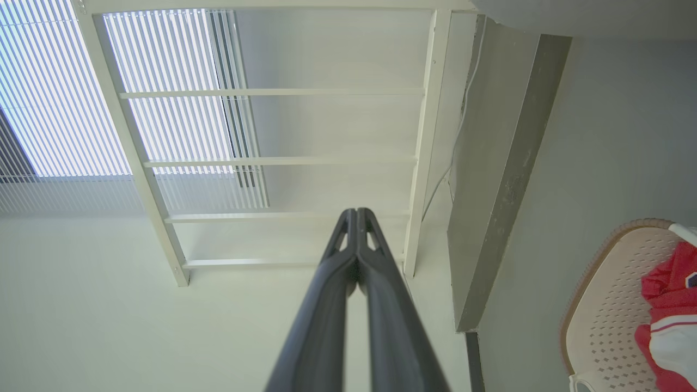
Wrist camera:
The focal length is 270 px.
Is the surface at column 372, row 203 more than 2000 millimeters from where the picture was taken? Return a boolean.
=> False
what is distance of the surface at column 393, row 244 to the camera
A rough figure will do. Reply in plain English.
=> Approximately 993 millimeters.
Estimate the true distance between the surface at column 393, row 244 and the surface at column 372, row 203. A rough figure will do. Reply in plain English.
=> Around 175 millimeters.
